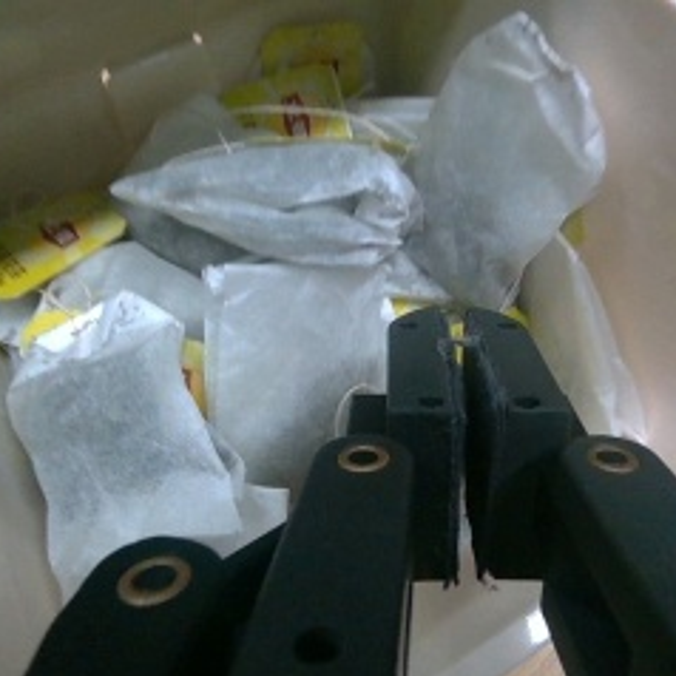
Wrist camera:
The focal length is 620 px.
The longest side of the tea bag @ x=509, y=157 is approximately 5 cm.
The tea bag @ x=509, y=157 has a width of 4 cm.
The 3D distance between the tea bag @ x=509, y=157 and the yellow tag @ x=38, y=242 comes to 10 cm.
